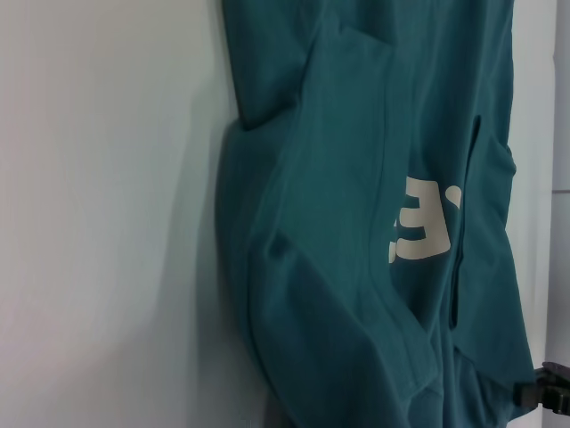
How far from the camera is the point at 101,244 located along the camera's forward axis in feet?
0.51

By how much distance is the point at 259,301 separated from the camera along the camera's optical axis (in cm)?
19.2

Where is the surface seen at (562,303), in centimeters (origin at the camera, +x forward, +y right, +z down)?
(81.7, 42.2, 12.8)

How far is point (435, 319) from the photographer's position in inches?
12.53

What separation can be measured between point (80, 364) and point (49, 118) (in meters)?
0.07

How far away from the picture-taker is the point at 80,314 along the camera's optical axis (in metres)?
0.15

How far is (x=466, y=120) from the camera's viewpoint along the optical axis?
0.37 m

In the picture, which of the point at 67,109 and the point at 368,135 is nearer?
the point at 67,109

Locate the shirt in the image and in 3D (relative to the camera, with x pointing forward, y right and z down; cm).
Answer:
(375, 223), at (26.8, 4.8, 0.3)

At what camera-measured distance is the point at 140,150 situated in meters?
0.17

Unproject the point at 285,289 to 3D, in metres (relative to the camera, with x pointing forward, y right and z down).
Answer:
(0.201, 0.002, 0.027)

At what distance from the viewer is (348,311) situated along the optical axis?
0.704 feet

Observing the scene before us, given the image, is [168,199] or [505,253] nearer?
[168,199]

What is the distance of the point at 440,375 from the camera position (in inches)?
13.51

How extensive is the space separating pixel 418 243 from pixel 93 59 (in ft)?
0.78

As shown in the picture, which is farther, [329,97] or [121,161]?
[329,97]

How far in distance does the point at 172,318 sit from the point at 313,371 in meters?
0.06

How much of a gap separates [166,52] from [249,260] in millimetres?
75
